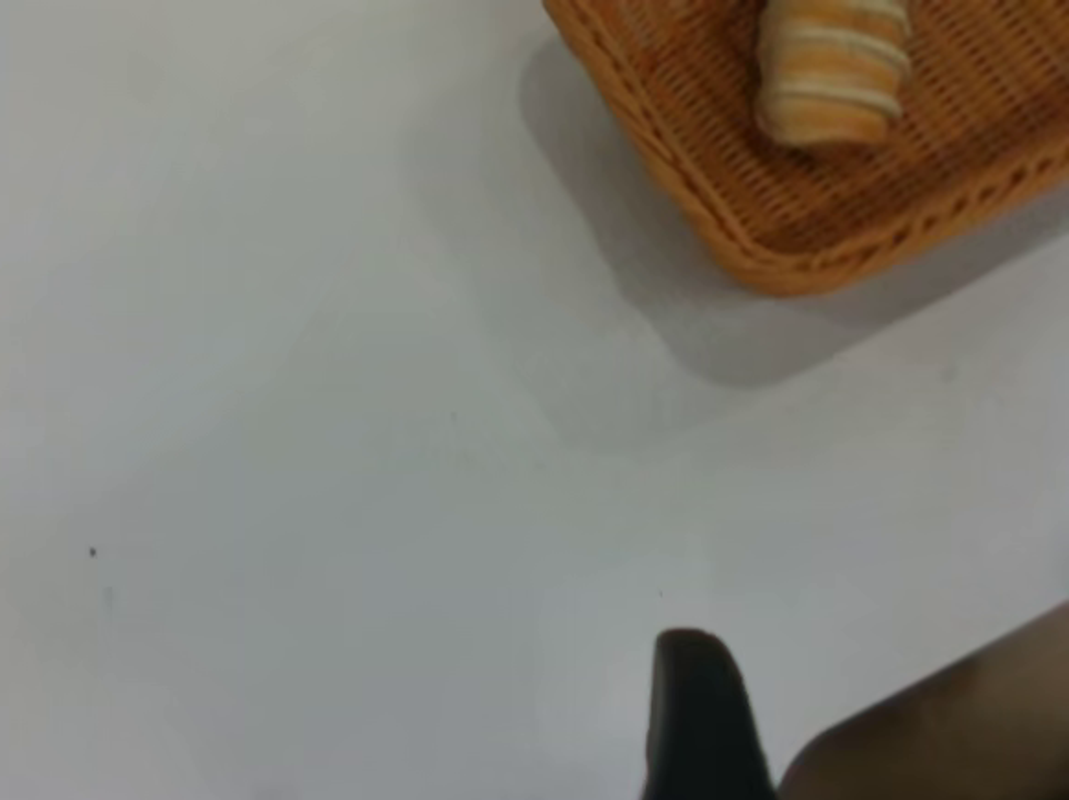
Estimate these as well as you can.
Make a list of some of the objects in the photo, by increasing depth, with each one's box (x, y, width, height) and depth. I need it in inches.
- bread roll: [758, 0, 153, 149]; 18.0 in
- brown wicker basket: [545, 0, 524, 296]; 19.5 in

